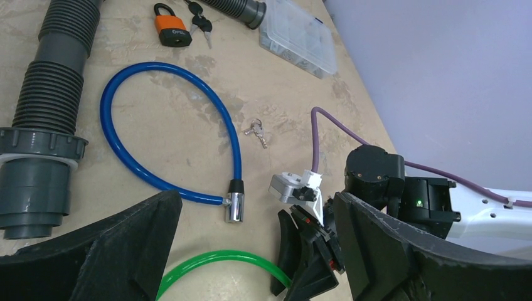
remaining gripper advance to the orange padlock - 0.31 m
fingertip-to-key at (207, 26) lateral offset - left 0.10 m
the key at (207, 26) ahead of fingertips along the tool axis - 0.40 m
TCP lateral offset to the orange padlock - left 0.13 m
